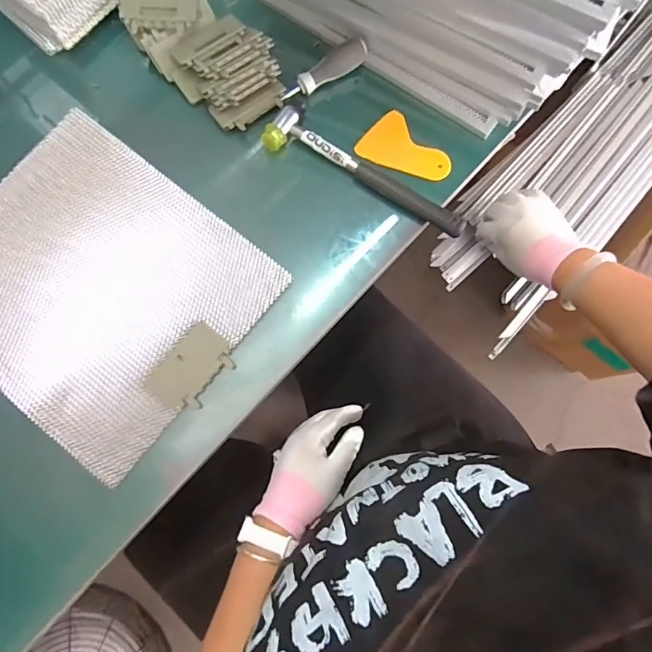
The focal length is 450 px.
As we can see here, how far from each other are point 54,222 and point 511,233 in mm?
530

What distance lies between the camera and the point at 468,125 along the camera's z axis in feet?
1.730

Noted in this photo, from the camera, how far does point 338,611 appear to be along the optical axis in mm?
265

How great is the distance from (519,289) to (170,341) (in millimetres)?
501

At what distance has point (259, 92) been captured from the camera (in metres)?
0.507

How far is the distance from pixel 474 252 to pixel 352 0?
36.7cm

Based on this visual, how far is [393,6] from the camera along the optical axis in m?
0.465

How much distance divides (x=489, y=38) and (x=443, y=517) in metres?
0.437

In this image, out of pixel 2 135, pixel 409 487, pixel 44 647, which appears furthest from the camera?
pixel 44 647

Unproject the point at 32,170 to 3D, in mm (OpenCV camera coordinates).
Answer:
(-330, -175, 508)

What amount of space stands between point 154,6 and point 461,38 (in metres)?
0.340

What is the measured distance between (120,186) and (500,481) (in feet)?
1.542

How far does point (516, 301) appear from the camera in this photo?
2.244 feet

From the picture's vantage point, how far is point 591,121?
684 millimetres

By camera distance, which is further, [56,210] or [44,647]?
[44,647]

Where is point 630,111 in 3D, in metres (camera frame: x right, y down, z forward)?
(0.457, -0.322, 0.678)

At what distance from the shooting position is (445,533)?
276 mm

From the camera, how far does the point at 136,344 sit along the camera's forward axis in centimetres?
46.5

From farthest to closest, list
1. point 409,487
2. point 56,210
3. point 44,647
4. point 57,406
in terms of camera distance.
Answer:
point 44,647
point 56,210
point 57,406
point 409,487

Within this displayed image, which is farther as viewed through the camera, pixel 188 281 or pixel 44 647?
pixel 44 647

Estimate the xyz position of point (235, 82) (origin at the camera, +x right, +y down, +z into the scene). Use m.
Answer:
(-0.099, -0.267, 0.495)

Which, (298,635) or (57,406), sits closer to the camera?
(298,635)

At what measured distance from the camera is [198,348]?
0.462m
